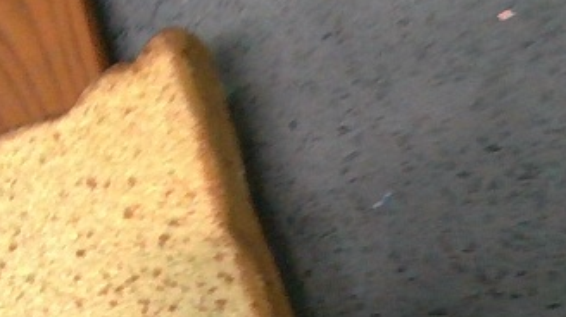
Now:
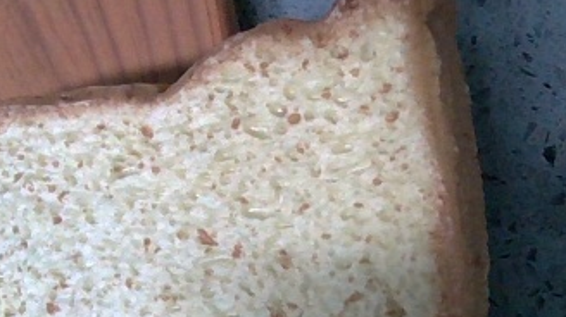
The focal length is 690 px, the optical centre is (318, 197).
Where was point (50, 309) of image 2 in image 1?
[11, 248]
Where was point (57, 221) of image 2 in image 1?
[11, 197]
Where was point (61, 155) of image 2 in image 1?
[11, 161]
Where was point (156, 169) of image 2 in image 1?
[62, 153]
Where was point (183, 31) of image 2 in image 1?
[83, 91]
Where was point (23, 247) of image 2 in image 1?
out of view
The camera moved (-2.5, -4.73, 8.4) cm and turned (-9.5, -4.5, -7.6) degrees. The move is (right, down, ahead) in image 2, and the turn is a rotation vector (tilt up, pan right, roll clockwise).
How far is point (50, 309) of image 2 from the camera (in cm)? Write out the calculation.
In image 1: (11, 248)
Lens distortion: small
Without the rotation = (11, 248) rotated by (9.5, 4.5, 7.6) degrees = (76, 97)
Disparity in y = 97 - 309 = -212 px
Pixels from centre = 97 - 197 = -100 px
Depth = (focal length × move down - pixels from centre × move ahead) / disparity = (690 × (-4.73) - (-100) × 8.4) / (-212) = (-3263.7 - (-840)) / (-212) = -2423.7 / (-212) = 11.4 cm
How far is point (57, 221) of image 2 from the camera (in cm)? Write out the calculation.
In image 1: (11, 197)
Lens distortion: small
Without the rotation = (11, 197) rotated by (9.5, 4.5, 7.6) degrees = (79, 47)
Disparity in y = 47 - 221 = -174 px
Pixels from centre = 47 - 197 = -150 px
Depth = (focal length × move down - pixels from centre × move ahead) / disparity = (690 × (-4.73) - (-150) × 8.4) / (-174) = (-3263.7 - (-1260)) / (-174) = -2003.7 / (-174) = 11.5 cm
